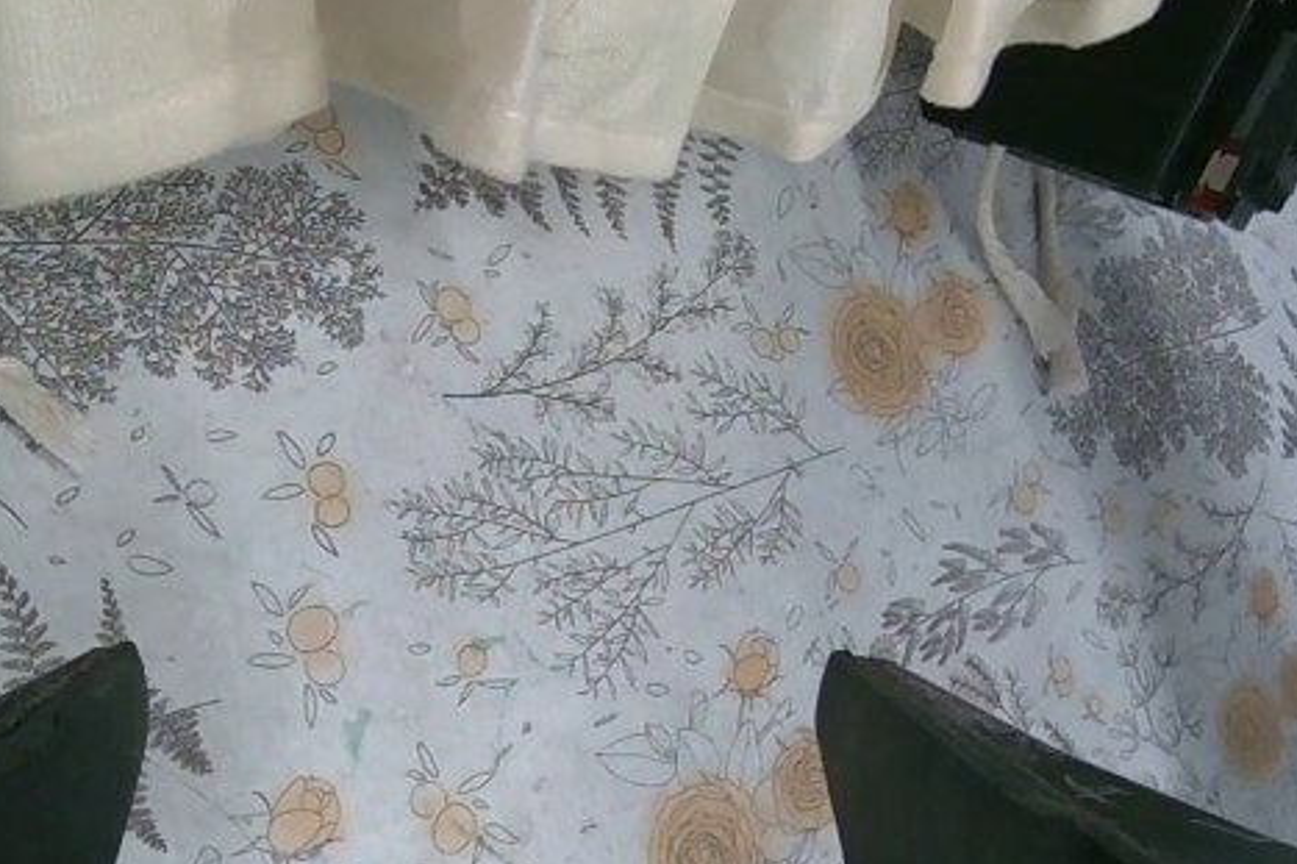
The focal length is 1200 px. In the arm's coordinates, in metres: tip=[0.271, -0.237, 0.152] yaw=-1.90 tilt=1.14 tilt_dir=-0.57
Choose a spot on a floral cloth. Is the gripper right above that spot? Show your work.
Floral cloth: at (579, 440)
Going straight down, the gripper lands at: (198, 729)
Offset right in the image: about 0.100 m
Offset up in the image: about 0.081 m
Image right, in the arm's axes = (cos(yaw), sin(yaw)) = (cos(-1.90), sin(-1.90)) = (-0.323, -0.946)
Image up, in the arm's axes = (-sin(yaw), cos(yaw)) = (0.946, -0.323)
Move = offset right * image right + offset up * image up = 0.100 * (-0.323, -0.946) + 0.081 * (0.946, -0.323) = (0.044, -0.121) m
New position = tip + move = (0.271, -0.237) + (0.044, -0.121) = (0.315, -0.358) m
Distance to move = sqrt(0.044^2 + (-0.121)^2) = 0.129 m
Lined up (within 0.02 m)? 0.129 >= 0.02, so no
